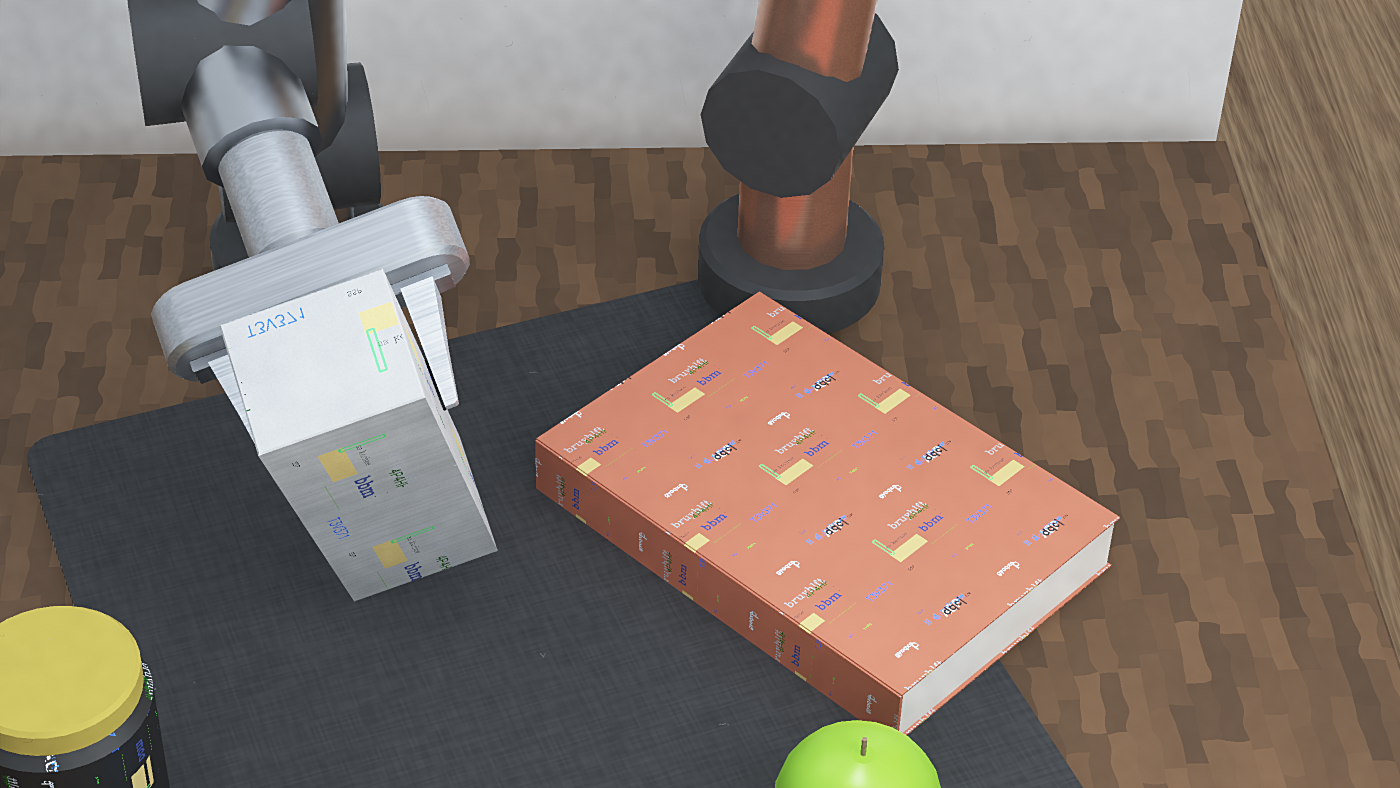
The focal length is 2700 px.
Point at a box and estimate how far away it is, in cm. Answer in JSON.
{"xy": [358, 435], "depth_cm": 114.7}
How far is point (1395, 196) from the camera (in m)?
2.925
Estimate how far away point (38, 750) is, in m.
1.143
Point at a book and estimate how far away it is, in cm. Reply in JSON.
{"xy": [826, 511], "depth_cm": 134.9}
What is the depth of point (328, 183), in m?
1.446
